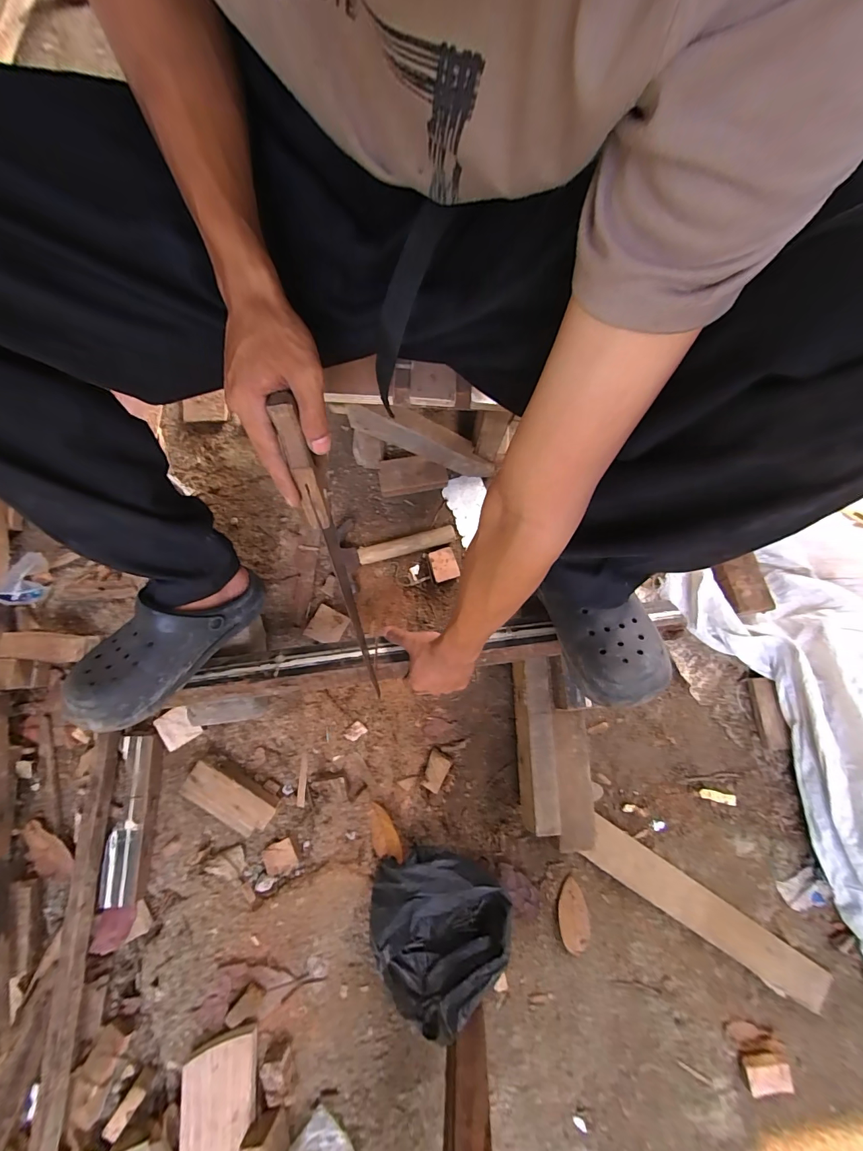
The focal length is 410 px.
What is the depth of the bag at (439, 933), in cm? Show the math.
Edge pixels: (439, 849), (440, 1045)
Actual size ≈ 28.3 cm
Size in the image = √((440 − 439)² + (1045 − 849)²) = 196 px
Distance = focal length × actual size / size in the image = 410 × 28.3 / 196 = 59.2 cm
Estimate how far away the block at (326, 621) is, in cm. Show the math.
Edge pixels: (335, 609), (316, 643)
Actual size ≈ 6.5 cm
Size in the image = √((335 − 316)² + (643 − 609)²) = 39 px
Distance = focal length × actual size / size in the image = 410 × 6.5 / 39 = 68.3 cm
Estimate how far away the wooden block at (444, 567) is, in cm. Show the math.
Edge pixels: (439, 549), (448, 581)
Actual size ≈ 5.9 cm
Size in the image = √((448 − 439)² + (581 − 549)²) = 33 px
Distance = focal length × actual size / size in the image = 410 × 5.9 / 33 = 73.3 cm
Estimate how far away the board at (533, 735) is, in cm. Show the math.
Edge pixels: (531, 656), (541, 837)
Actual size ≈ 27.2 cm
Size in the image = √((541 − 531)² + (837 − 656)²) = 181 px
Distance = focal length × actual size / size in the image = 410 × 27.2 / 181 = 61.6 cm
